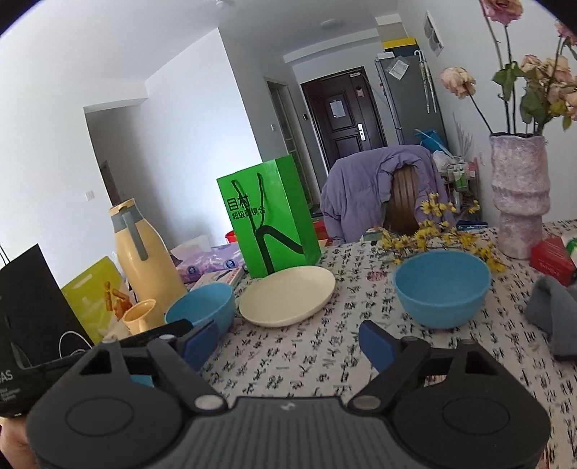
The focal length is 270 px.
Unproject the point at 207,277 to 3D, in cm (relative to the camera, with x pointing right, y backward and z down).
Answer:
(-23.0, -72.5, 4.8)

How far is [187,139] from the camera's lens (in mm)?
2879

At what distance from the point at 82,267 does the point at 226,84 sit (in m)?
2.426

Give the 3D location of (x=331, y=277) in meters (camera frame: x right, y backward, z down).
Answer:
(0.082, -0.522, 0.032)

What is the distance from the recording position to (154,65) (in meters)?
2.364

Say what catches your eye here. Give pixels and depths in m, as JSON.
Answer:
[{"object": "flask", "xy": [144, 260], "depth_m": 0.598}, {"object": "green bag", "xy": [269, 224], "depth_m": 0.602}, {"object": "lone blue bowl", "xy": [442, 289], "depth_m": 0.381}, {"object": "plate", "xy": [289, 296], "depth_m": 0.555}]

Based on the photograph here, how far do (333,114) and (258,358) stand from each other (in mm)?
4737

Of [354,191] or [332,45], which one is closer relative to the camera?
[354,191]

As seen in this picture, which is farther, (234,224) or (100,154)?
(100,154)

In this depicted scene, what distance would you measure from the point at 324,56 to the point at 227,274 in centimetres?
463.9

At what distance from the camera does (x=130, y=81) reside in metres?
2.448

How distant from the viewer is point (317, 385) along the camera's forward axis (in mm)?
325

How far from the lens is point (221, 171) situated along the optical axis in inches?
115.84

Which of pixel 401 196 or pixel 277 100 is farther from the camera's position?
pixel 277 100

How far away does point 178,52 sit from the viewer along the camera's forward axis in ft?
7.557

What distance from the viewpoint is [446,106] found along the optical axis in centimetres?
187.4

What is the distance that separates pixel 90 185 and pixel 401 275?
3009 mm

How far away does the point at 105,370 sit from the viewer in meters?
0.071
